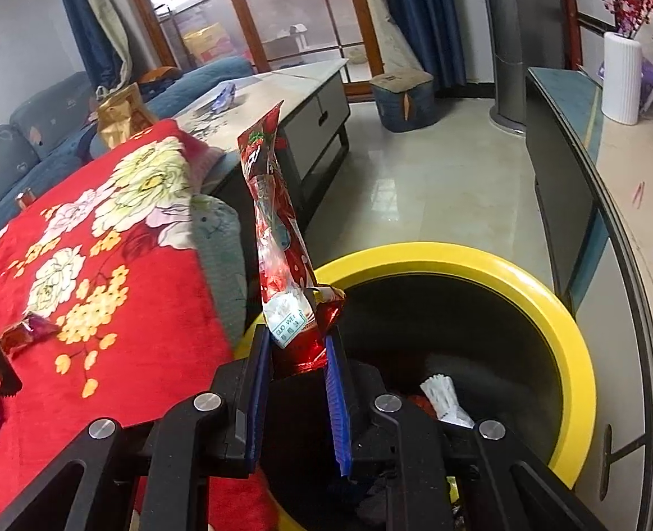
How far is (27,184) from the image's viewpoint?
4.898 ft

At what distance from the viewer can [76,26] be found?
5.331 ft

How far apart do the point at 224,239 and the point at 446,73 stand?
1.691 metres

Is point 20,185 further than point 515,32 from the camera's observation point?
Yes

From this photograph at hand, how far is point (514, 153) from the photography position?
125.0 centimetres

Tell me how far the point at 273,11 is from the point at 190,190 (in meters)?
2.151

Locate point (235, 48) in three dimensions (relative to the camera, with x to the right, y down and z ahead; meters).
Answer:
(-0.630, -1.572, 2.073)

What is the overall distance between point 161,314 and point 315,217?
3.437ft

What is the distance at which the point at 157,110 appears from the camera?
1425mm

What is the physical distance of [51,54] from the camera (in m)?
1.974

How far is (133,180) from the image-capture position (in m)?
0.429

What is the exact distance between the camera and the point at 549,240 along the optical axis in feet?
2.753

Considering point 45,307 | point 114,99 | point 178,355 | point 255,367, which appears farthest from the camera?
point 114,99

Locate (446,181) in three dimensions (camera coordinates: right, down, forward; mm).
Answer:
(459, -314, 1231)

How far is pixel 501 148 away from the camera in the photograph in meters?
1.297

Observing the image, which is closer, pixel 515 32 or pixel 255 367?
pixel 255 367

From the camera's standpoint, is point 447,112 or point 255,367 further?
point 447,112

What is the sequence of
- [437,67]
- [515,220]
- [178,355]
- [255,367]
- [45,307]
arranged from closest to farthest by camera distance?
[255,367], [178,355], [45,307], [515,220], [437,67]

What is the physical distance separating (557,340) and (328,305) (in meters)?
0.197

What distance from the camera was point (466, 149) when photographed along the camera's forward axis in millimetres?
1345

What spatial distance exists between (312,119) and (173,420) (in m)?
1.195

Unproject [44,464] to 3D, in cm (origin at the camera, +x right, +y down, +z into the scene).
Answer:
(-18.6, 14.0, 14.4)

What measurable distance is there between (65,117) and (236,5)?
1669 mm
